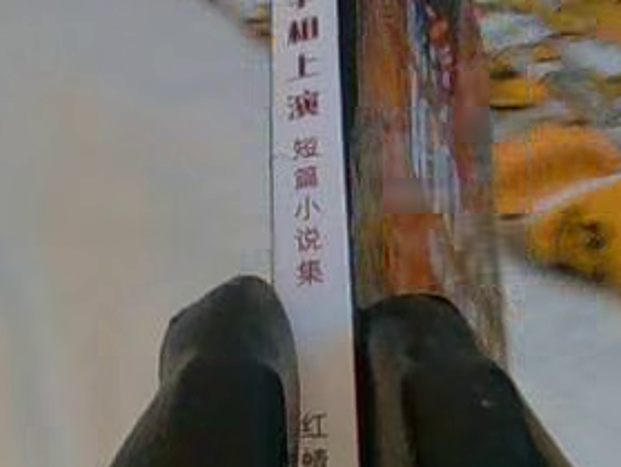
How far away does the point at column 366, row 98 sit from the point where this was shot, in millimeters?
117 mm
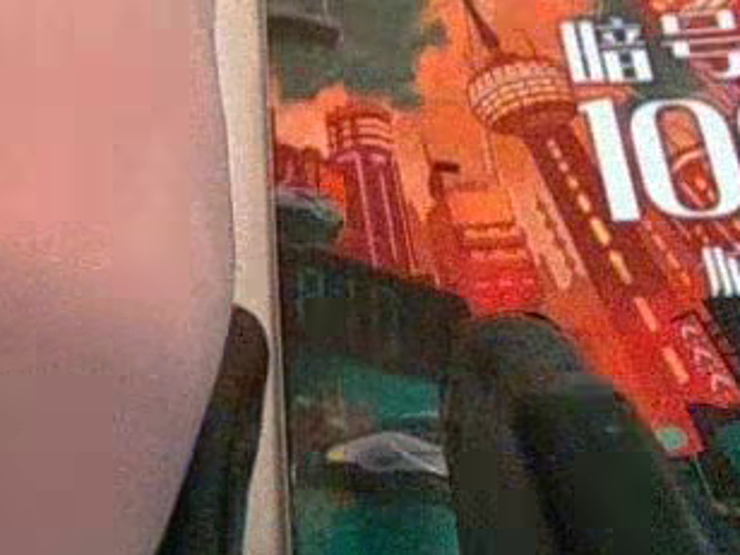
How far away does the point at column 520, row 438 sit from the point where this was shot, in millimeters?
74 mm
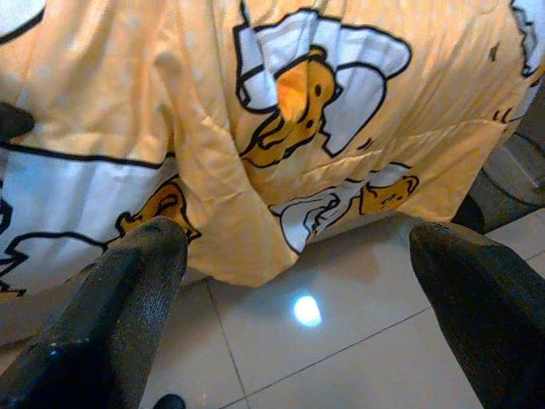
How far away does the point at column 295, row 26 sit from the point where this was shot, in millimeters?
338 mm
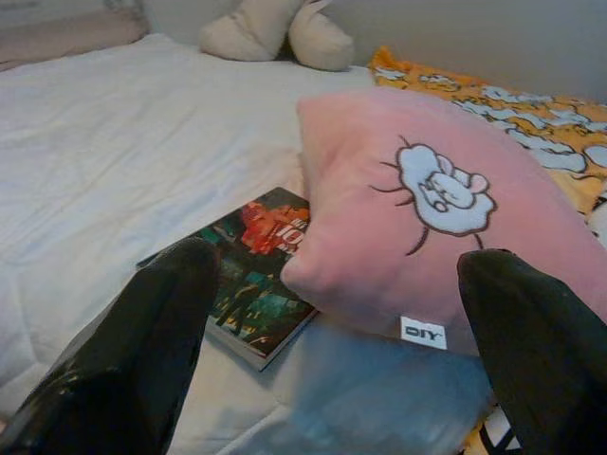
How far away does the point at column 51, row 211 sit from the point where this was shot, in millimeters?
397 mm
